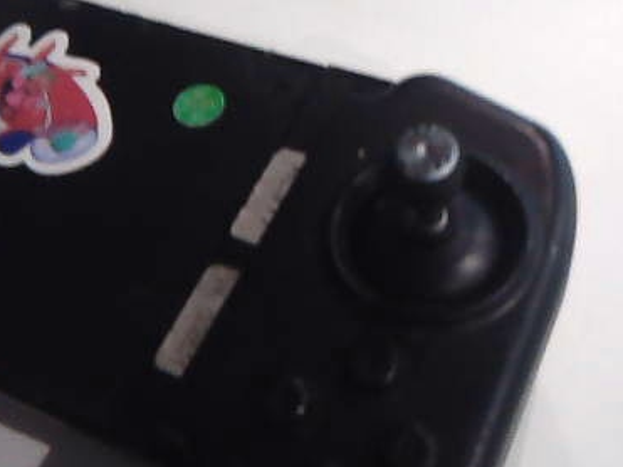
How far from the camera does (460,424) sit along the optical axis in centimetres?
9.8

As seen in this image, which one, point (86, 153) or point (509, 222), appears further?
point (86, 153)

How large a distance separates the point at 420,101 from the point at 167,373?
0.059 meters

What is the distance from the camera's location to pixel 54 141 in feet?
0.478

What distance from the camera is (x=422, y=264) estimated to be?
0.107 metres

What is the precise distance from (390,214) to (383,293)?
0.038 feet

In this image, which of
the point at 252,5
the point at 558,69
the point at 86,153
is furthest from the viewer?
the point at 252,5

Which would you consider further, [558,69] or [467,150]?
[558,69]

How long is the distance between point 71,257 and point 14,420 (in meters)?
0.041

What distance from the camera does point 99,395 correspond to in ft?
0.387

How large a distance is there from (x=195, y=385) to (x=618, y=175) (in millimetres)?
97

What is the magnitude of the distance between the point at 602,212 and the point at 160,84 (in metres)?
0.090

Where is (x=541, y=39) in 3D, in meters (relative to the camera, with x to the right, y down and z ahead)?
(0.053, -0.044, 0.175)

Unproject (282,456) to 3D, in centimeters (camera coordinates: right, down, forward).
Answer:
(-0.4, 2.9, 10.0)

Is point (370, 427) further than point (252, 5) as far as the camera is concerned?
No

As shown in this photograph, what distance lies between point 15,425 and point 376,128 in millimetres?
91

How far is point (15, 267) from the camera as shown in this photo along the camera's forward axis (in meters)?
0.133

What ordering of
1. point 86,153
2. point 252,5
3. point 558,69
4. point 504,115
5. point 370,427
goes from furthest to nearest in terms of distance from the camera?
1. point 252,5
2. point 558,69
3. point 86,153
4. point 504,115
5. point 370,427

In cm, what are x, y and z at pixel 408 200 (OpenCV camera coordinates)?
(1.4, -0.5, 10.5)

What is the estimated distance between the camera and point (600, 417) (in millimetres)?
131

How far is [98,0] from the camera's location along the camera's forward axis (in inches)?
8.17

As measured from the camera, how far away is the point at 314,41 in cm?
18.7

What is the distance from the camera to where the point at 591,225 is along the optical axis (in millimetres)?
150
